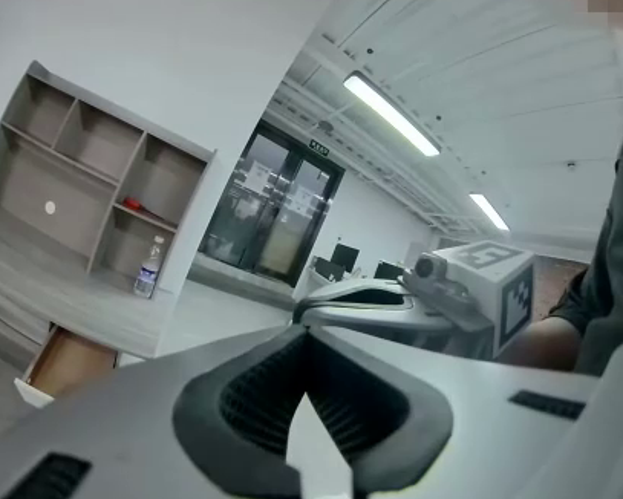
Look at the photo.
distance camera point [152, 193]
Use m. 0.756 m
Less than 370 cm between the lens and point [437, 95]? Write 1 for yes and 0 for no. 1
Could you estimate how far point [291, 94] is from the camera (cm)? 240.0 cm
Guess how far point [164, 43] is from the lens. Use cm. 61.6 cm
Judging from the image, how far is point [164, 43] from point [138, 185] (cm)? 60.9 cm
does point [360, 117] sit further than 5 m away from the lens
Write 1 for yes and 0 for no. 0
